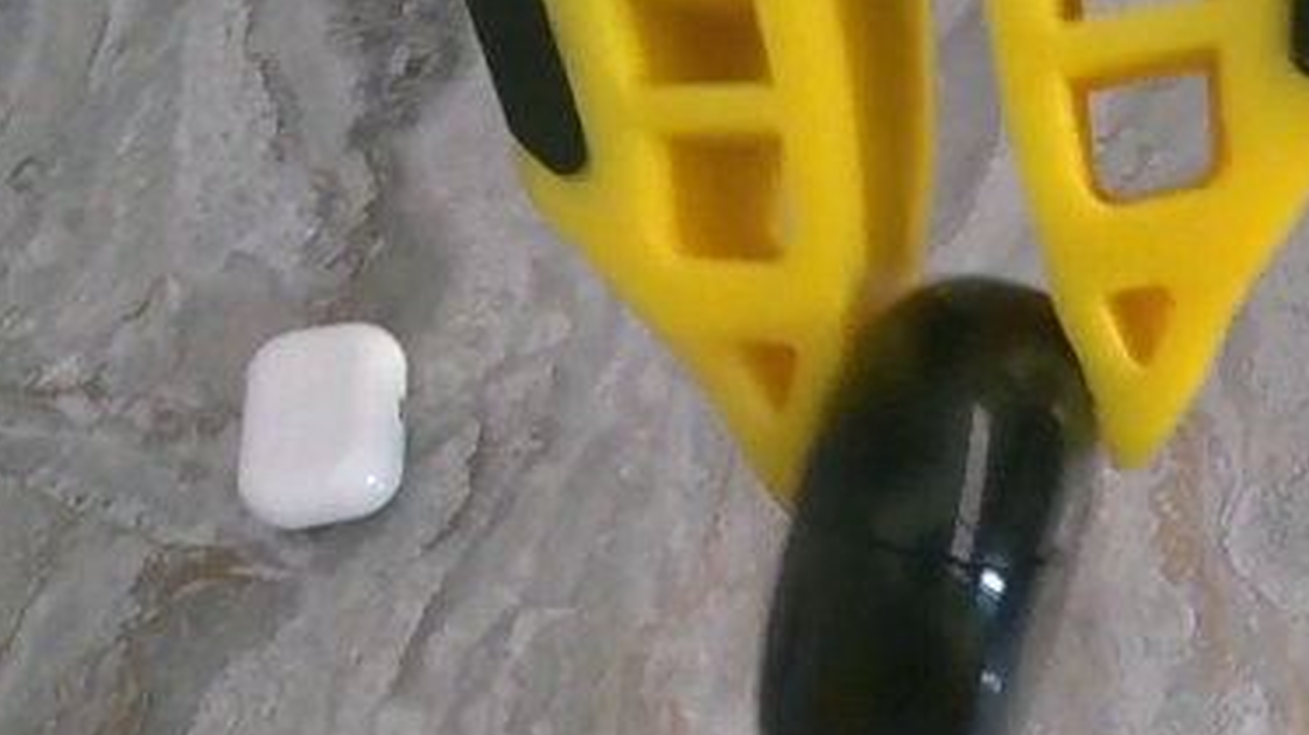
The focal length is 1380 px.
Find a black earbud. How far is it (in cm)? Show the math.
Pixel: (953, 456)
Endpoints: (792, 527), (1062, 601)
Apparent size = √((1062 - 792)² + (601 - 527)²) = 280 px
True size ≈ 2.1 cm
Depth = focal length · true size / apparent size = 1380 · 2.1 / 280 = 10.3 cm
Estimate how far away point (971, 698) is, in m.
0.098
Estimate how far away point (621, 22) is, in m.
0.097
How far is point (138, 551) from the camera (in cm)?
38.7
